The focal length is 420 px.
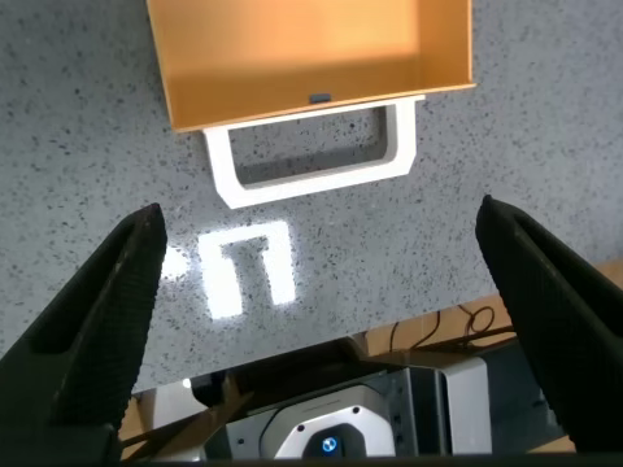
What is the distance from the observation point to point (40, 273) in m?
0.276

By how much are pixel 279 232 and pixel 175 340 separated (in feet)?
0.382

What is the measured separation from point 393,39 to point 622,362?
0.964ft

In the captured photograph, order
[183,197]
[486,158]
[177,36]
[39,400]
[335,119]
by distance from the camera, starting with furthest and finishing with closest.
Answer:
[486,158], [335,119], [183,197], [177,36], [39,400]

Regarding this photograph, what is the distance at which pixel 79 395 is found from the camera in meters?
0.068

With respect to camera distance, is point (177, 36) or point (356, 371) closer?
point (177, 36)

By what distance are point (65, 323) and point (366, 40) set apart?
0.293 m

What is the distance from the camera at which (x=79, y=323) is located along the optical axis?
0.076m

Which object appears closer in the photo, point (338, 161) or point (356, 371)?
point (338, 161)

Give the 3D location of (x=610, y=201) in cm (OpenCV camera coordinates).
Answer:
(29.8, -3.2, 43.3)

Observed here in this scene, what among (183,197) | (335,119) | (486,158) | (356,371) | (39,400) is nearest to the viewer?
(39,400)

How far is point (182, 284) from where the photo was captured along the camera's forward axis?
31.1 cm

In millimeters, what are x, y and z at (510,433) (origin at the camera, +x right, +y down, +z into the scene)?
(237, 239, 511)

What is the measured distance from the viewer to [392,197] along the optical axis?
0.350m

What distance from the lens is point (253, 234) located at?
0.319m

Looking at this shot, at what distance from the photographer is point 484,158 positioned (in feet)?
1.215

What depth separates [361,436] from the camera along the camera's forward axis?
0.445 metres

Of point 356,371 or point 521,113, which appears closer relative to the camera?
point 521,113

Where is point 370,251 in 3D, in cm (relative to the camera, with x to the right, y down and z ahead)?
(4.9, 1.5, 35.7)

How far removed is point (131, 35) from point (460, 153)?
0.267 metres

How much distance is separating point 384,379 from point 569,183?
268 mm

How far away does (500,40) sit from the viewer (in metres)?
0.346
